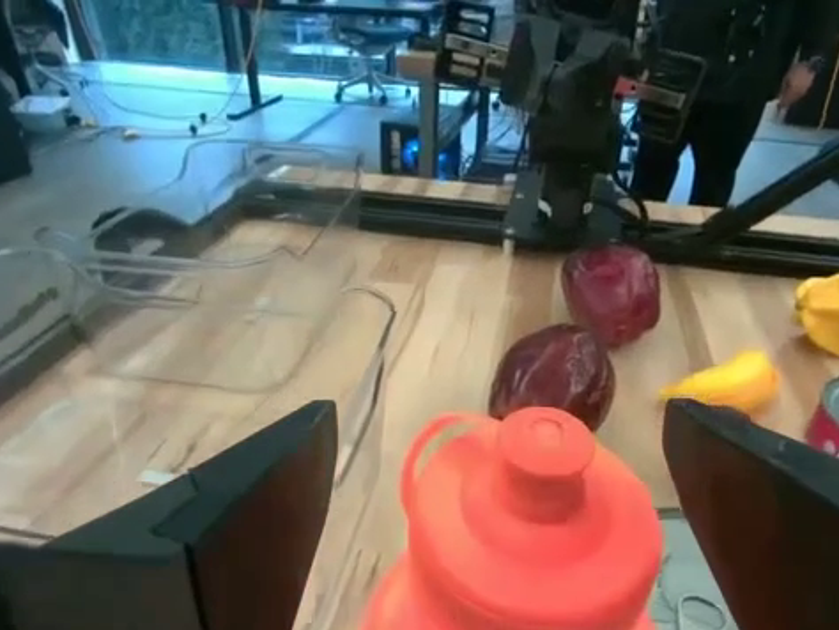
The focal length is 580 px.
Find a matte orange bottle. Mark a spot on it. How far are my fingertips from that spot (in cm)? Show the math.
Where the fingertips would meet: at (509, 424), depth ≈ 11.0 cm
Matte orange bottle: at (530, 563), depth ≈ 9.5 cm
Forward = object depth - fingertip depth = 9.5 - 11.0 = -1.5 cm
Right of the fingertips ≈ 0.2 cm
Down from the fingertips ≈ 2.1 cm
Straight-line distance = √(forward² + right² + down²) = √((-1.5)² + 0.2² + 2.1²) = 2.6 cm
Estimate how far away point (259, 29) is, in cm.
418.1
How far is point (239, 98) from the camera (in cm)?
426.4
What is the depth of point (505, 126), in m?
2.747
